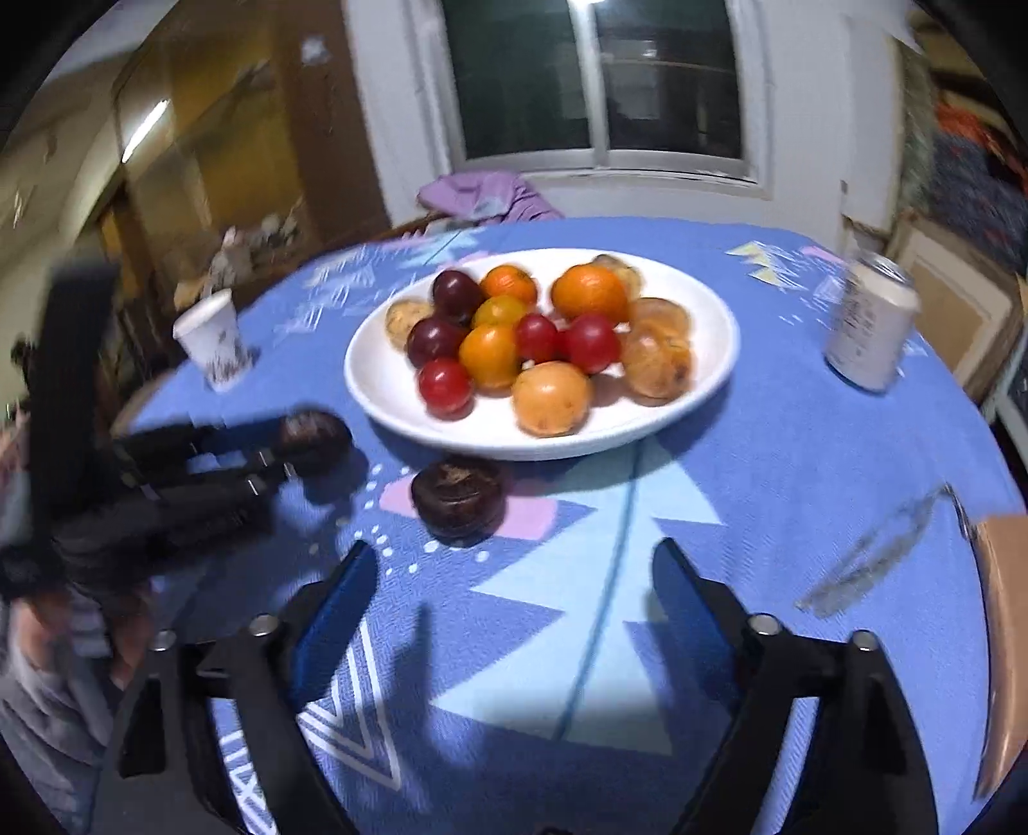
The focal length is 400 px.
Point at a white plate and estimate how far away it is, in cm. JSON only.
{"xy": [380, 375], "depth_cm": 24.4}
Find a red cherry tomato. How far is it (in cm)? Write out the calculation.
Position in the image: (594, 346)
Opposite edges: (578, 317), (604, 368)
Size in the image = sqrt((604 - 578)**2 + (368 - 317)**2) = 57 px
True size ~ 2.9 cm
Depth = focal length * true size / size in the image = 400 * 2.9 / 57 = 20.4 cm
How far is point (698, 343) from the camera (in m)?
0.232
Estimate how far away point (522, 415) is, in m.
0.193
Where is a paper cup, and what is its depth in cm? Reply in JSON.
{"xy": [209, 329], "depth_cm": 27.8}
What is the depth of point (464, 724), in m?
0.115
